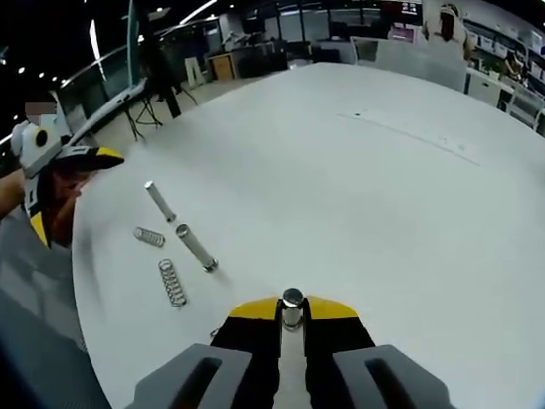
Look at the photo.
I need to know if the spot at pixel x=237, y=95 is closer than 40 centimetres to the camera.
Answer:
No
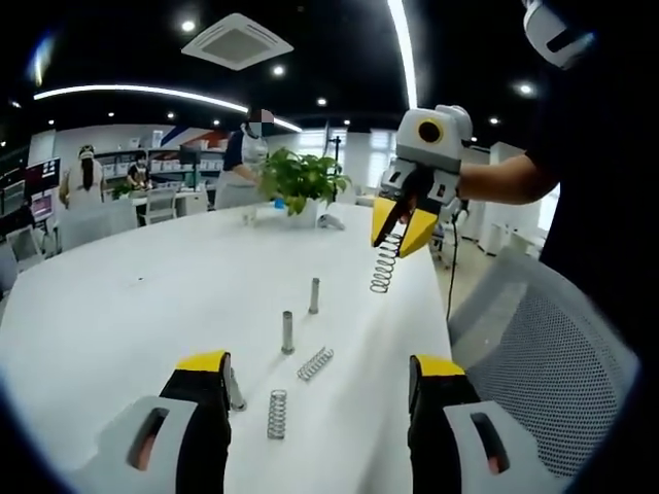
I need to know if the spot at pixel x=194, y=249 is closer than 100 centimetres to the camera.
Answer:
Yes
